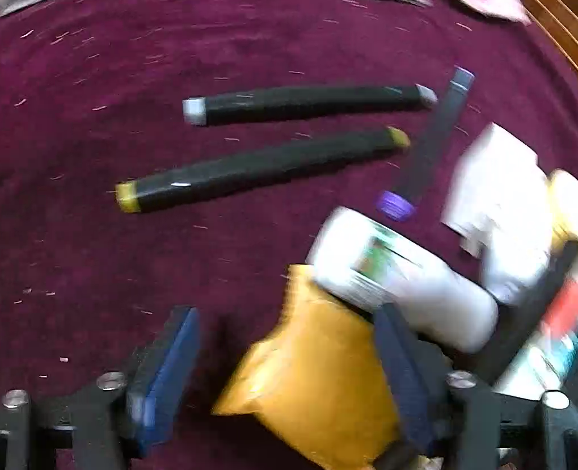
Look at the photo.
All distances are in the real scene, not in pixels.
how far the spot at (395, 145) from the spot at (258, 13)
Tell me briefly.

Around 0.145 metres.

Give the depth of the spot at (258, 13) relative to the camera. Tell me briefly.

Maybe 0.216 metres.

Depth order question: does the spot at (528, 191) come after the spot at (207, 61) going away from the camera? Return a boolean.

false

